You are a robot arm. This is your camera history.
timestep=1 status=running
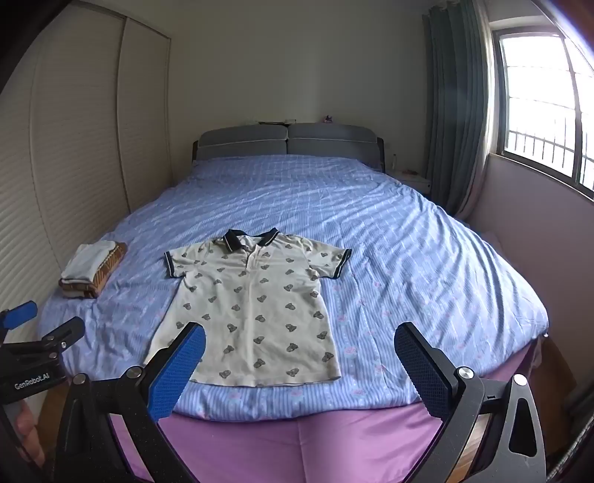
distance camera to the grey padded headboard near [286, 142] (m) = 1.98
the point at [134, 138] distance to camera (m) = 1.47
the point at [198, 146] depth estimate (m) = 1.95
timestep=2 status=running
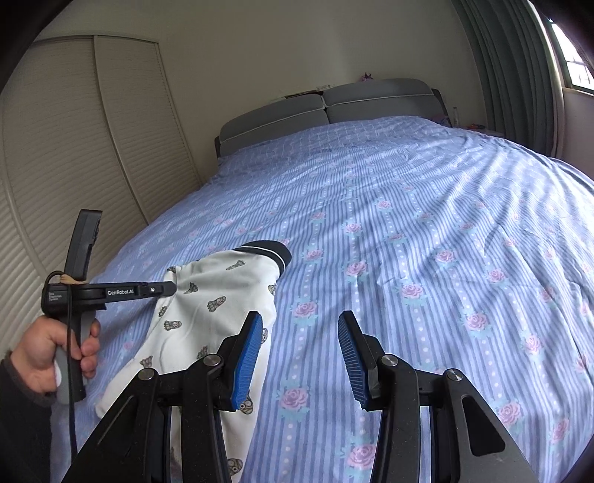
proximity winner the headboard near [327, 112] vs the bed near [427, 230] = bed
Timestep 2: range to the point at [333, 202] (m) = 0.37
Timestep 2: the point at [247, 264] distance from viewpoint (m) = 0.24
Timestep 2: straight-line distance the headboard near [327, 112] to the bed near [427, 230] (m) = 1.58
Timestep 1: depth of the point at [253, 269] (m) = 0.59
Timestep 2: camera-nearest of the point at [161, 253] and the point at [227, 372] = point at [227, 372]
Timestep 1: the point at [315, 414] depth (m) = 0.29
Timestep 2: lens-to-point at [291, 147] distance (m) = 1.16
